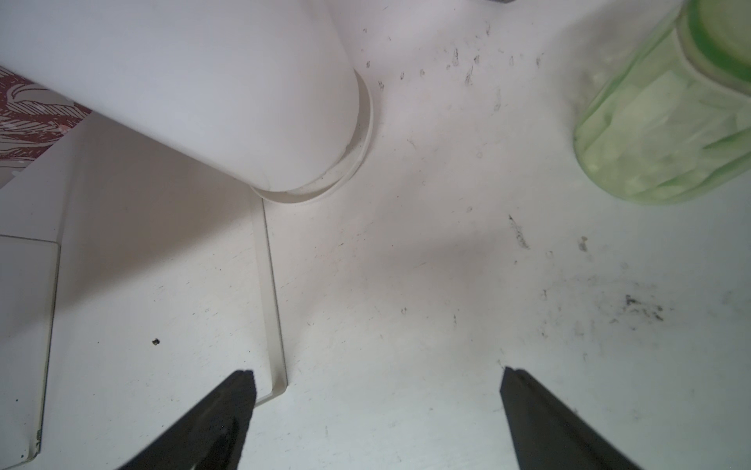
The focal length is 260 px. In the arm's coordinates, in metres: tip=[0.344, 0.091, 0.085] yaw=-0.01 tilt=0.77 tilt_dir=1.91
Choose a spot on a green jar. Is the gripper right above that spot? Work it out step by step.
Green jar: pixel (663, 129)
Spot straight below the gripper: (416, 350)
Gap right in the image ≈ 0.115 m
Gap up in the image ≈ 0.092 m
Image right, in the arm's axes = (cos(yaw), sin(yaw)) = (cos(-0.01), sin(-0.01)) = (1.000, -0.010)
Image up, in the arm's axes = (-sin(yaw), cos(yaw)) = (0.010, 1.000)
Move = gap right × image right + gap up × image up = 0.115 × (1.000, -0.010) + 0.092 × (0.010, 1.000) = (0.116, 0.091) m
New position = tip + move = (0.344, 0.091) + (0.116, 0.091) = (0.460, 0.182) m
Length of the move = √(0.116² + 0.091²) = 0.147 m
Lined up (within 0.02 m)? 0.147 ≥ 0.02, so no
